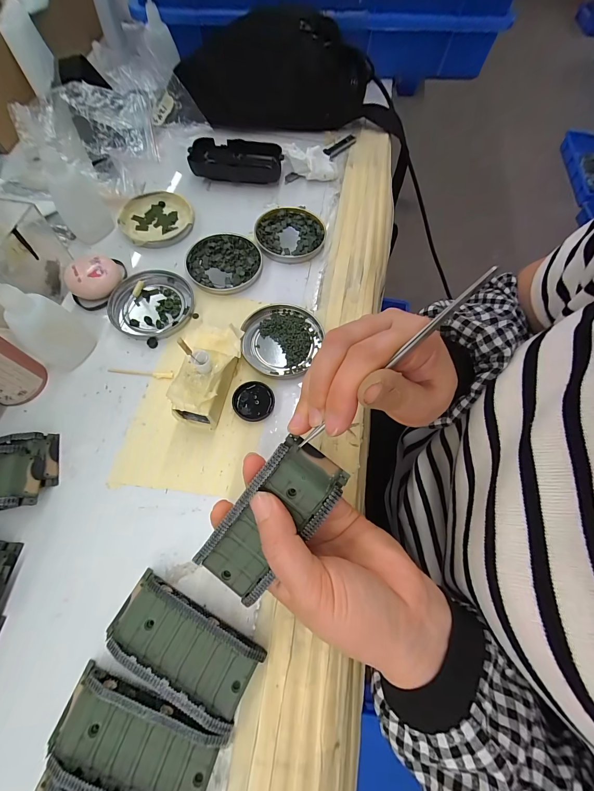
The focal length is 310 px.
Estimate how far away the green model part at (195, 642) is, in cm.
20.0
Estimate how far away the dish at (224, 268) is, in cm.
33.3
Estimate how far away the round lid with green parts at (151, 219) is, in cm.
35.5
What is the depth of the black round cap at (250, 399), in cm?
27.3
